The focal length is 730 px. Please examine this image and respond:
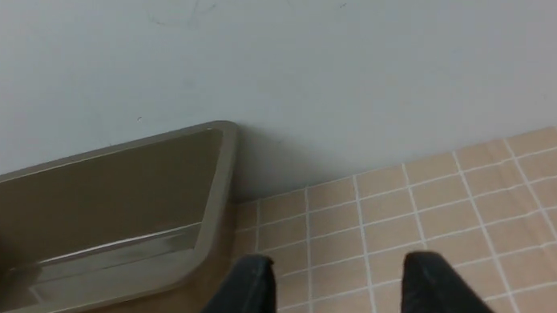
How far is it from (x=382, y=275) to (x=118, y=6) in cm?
31.6

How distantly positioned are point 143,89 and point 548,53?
0.364 meters

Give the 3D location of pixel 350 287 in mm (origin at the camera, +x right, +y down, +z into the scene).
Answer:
(56, 101, 563)

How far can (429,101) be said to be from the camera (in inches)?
25.93

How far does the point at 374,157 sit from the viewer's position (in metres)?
0.694

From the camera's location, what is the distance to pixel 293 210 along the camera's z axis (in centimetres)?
67.8

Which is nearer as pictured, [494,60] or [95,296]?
[95,296]

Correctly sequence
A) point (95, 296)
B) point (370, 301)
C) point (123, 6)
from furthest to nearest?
point (123, 6)
point (370, 301)
point (95, 296)

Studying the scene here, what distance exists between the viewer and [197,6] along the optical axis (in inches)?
24.46

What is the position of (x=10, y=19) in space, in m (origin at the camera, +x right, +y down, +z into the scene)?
(-0.231, -0.119, 0.635)

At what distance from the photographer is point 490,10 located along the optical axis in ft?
2.000

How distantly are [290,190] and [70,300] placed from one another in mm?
262

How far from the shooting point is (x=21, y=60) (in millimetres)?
657

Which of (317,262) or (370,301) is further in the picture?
(317,262)

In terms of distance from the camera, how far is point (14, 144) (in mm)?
705

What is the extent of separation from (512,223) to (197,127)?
0.957 ft

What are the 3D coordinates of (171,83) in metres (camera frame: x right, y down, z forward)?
(-0.097, -0.066, 0.663)

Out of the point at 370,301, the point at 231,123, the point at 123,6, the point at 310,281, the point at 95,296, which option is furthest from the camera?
the point at 231,123

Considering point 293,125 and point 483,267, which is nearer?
point 483,267

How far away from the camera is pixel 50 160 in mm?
715

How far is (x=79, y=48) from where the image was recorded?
64.7cm

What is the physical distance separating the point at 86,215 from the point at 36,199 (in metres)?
0.049

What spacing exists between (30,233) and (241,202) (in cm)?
20.6
